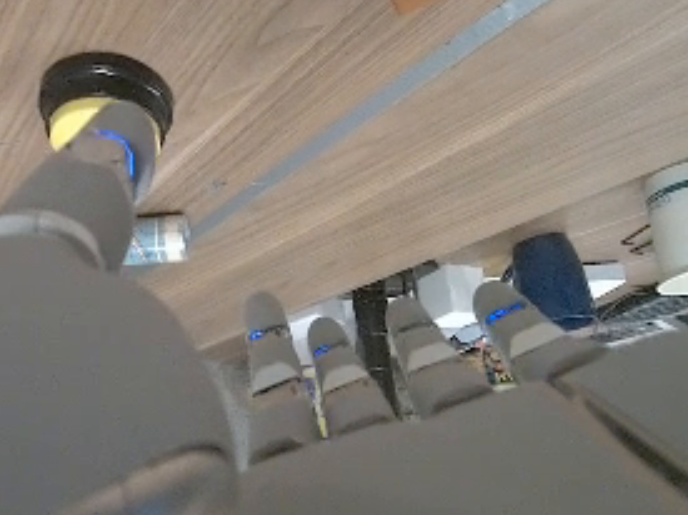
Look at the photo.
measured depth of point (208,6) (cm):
30.3
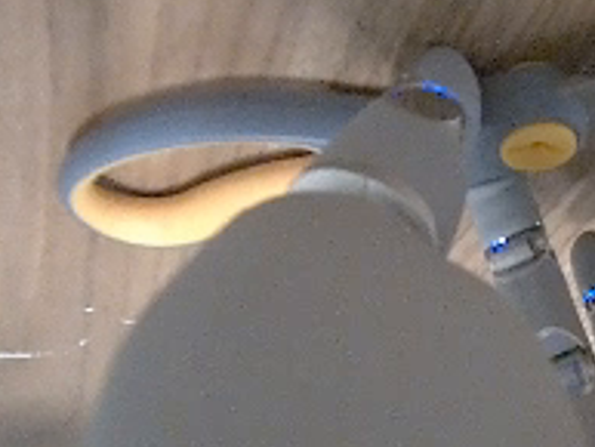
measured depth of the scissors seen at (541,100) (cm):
13.3
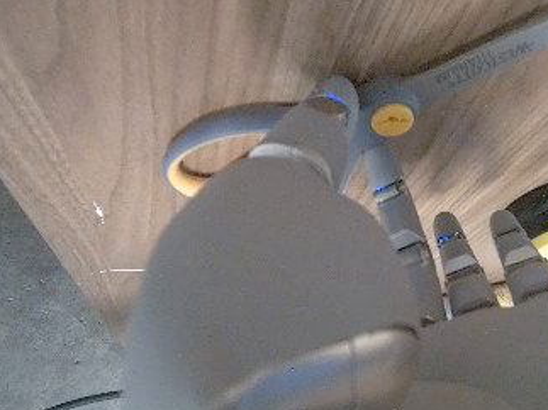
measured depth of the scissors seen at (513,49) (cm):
10.9
